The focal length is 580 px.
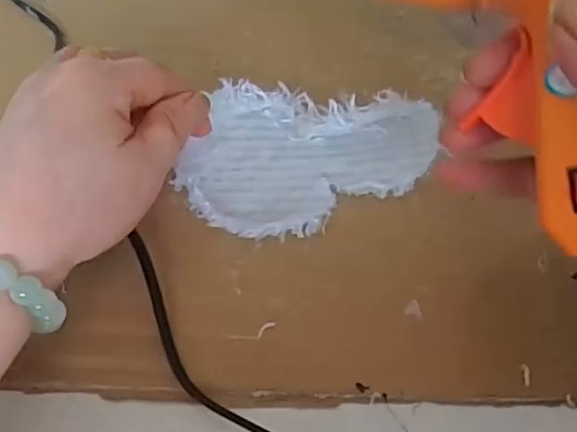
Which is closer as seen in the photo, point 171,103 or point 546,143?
point 546,143

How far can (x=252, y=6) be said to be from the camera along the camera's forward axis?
0.392 metres

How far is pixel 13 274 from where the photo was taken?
7.47 inches

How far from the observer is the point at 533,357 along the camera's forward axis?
244mm

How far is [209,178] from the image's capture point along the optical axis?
291 millimetres

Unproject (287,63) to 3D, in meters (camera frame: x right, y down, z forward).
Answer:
(-0.001, -0.092, 0.350)

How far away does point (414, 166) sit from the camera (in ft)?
0.946

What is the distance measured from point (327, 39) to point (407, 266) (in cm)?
16.4

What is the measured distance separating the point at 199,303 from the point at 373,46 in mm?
190

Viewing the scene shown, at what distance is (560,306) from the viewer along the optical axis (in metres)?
0.260

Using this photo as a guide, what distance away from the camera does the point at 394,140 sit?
0.968 feet

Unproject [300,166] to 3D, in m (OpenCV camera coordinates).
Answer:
(0.006, -0.025, 0.297)

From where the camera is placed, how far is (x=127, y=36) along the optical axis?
1.183ft

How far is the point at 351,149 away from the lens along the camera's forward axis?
0.298 meters

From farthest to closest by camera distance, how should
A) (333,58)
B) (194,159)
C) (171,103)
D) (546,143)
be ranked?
1. (333,58)
2. (194,159)
3. (171,103)
4. (546,143)

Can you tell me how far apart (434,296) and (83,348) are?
15.3 cm

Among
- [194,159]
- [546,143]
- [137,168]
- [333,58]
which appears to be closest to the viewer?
[546,143]

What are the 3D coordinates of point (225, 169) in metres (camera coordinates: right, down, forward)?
(-0.032, -0.023, 0.295)

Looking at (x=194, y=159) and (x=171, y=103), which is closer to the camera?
(x=171, y=103)

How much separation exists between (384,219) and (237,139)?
0.088 metres

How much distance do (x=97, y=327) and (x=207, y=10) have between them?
0.768ft
